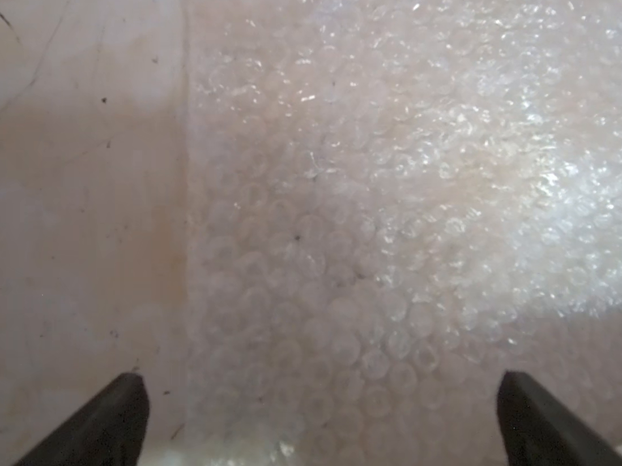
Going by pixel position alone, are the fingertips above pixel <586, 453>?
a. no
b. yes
b
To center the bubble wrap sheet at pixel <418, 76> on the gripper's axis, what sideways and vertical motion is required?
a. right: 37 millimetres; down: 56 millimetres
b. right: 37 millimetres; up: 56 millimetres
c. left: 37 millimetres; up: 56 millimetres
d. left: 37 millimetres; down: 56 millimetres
b
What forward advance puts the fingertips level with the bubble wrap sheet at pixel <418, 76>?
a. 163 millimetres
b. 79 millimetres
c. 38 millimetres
b
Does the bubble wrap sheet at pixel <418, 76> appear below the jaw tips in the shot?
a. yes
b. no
b
